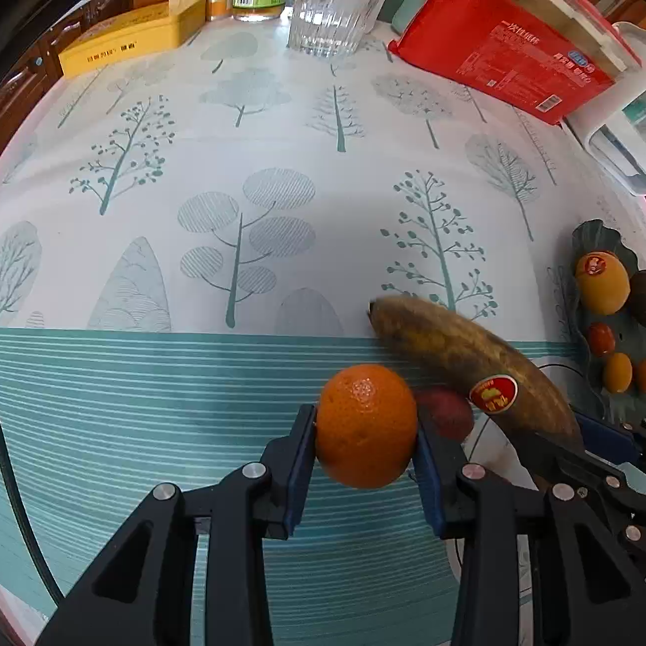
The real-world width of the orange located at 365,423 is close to 3.4 cm.
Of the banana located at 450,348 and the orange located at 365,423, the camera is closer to the orange.
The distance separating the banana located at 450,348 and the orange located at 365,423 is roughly 6.1 cm.
